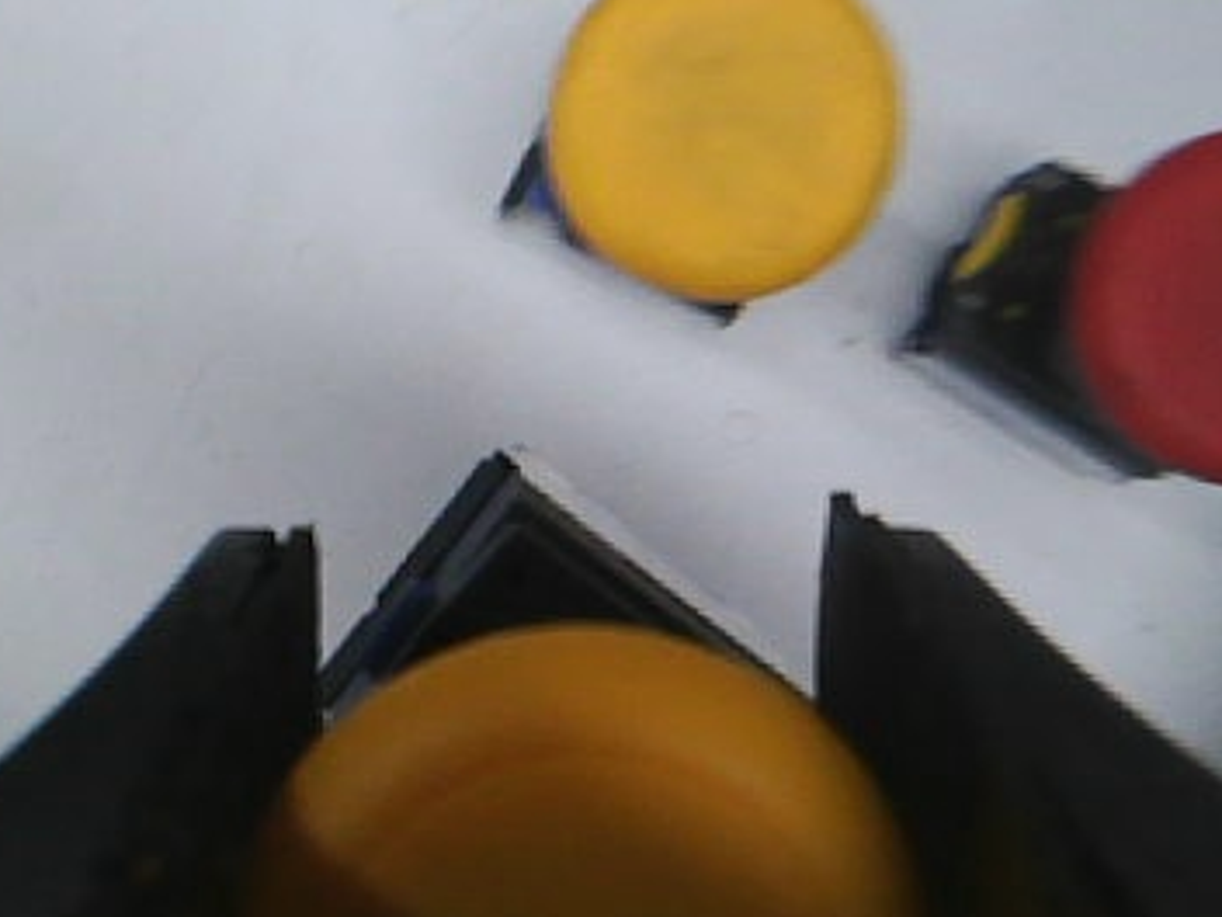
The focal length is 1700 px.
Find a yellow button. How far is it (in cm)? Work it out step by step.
Pixel: (723, 102)
Edges: (564, 66), (890, 175)
Apparent size = √((890 − 564)² + (175 − 66)²) = 344 px
True size ≈ 3.6 cm
Depth = focal length × true size ÷ apparent size = 1700 × 3.6 ÷ 344 = 17.8 cm
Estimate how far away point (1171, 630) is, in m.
0.248
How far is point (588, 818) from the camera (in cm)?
9.7
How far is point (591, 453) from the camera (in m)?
0.247
